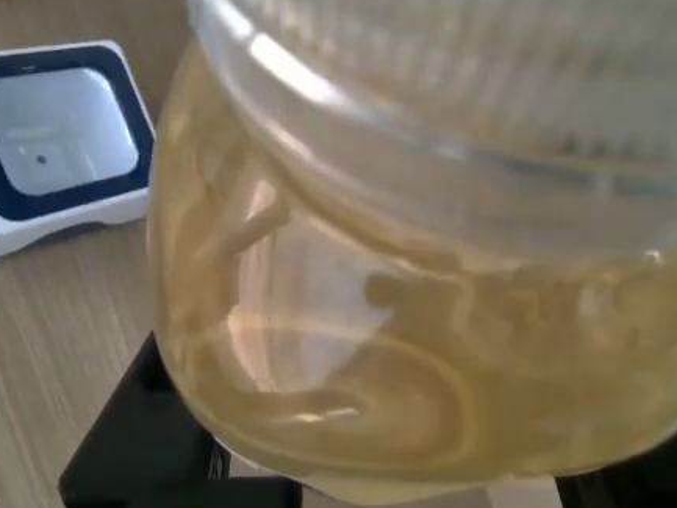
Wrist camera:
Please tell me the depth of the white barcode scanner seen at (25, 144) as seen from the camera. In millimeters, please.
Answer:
260 mm.
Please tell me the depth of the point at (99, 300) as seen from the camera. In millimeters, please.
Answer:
324 mm.
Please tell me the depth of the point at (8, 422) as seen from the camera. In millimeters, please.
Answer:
277 mm.
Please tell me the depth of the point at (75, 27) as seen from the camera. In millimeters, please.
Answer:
354 mm.
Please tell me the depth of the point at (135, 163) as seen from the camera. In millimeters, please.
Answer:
289 mm.
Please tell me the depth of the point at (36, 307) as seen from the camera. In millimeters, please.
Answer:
300 mm.
